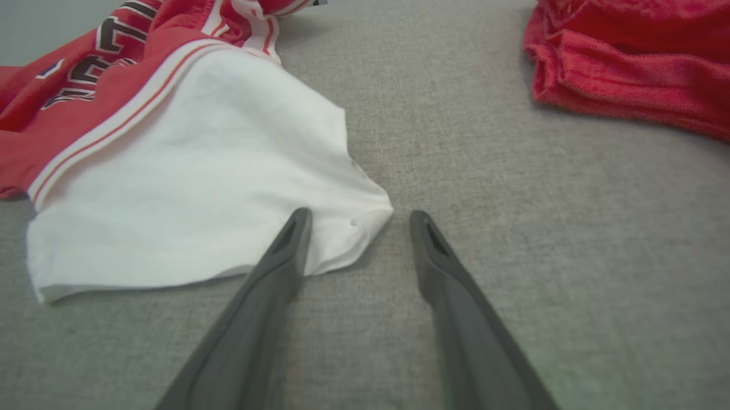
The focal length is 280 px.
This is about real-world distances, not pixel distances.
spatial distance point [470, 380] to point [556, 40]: 5.2 inches
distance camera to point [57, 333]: 3.6 inches
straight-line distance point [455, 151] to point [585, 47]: 2.4 inches
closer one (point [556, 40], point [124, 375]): point [124, 375]
